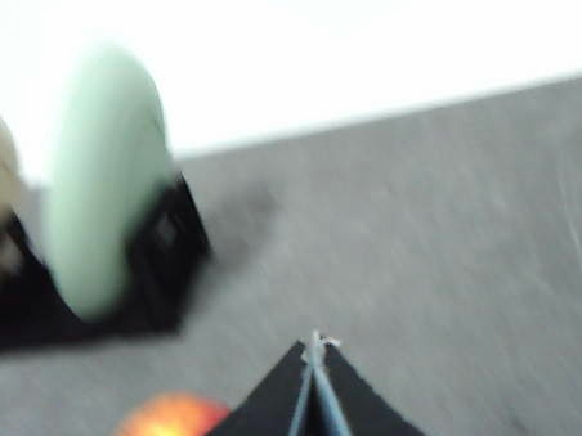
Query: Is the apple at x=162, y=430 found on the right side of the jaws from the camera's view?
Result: no
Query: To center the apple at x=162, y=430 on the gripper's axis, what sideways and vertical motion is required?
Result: 2.8 inches left / 4.2 inches down
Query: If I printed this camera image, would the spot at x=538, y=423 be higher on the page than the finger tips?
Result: no
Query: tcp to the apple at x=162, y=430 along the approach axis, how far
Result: approx. 4.1 inches
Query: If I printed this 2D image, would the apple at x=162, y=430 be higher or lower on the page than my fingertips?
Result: lower
